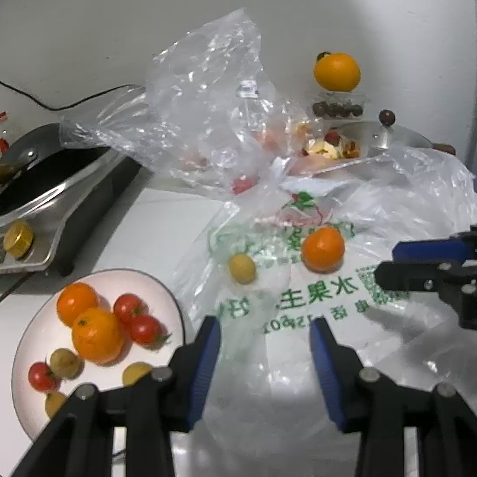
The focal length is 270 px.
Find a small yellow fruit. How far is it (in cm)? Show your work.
Location: (241, 268)
Edges: (238, 254), (246, 284)
Size in pixels = √((246 - 238)² + (284 - 254)²) = 31 px
Actual size ≈ 2.8 cm
Depth = focal length · actual size / size in pixels = 270 · 2.8 / 31 = 24.4 cm
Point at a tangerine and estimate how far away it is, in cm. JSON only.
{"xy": [323, 248], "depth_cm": 22.8}
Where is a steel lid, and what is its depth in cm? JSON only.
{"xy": [385, 137], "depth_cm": 34.3}
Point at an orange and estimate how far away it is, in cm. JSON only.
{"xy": [336, 71], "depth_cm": 41.0}
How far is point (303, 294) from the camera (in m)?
0.231
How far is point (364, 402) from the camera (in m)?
0.068
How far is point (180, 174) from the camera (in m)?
0.369
